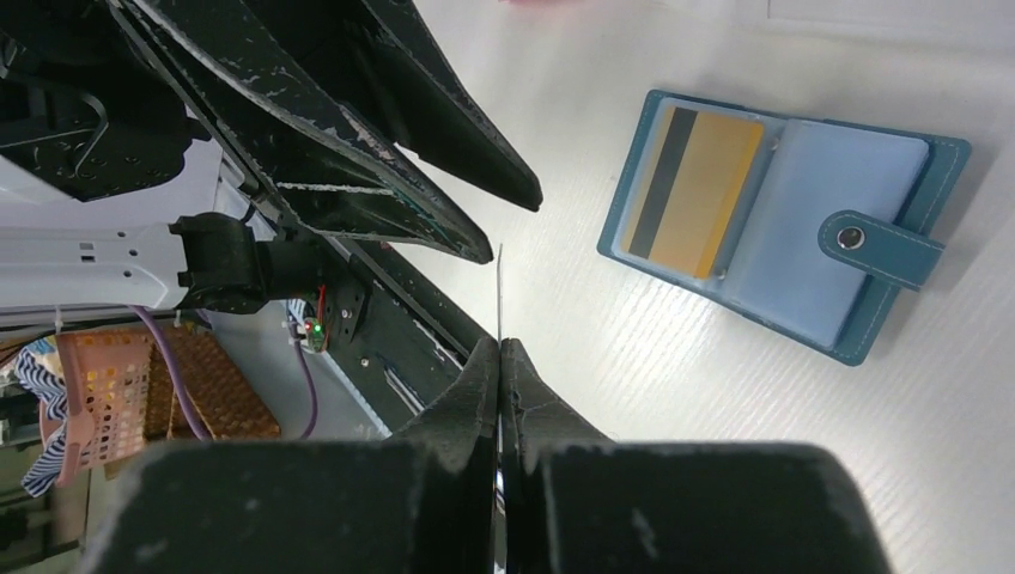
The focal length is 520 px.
the card holder len (inches) = 6.3
width of the card holder (inches) = 3.9
the card holder depth (from camera) (inches) = 10.1
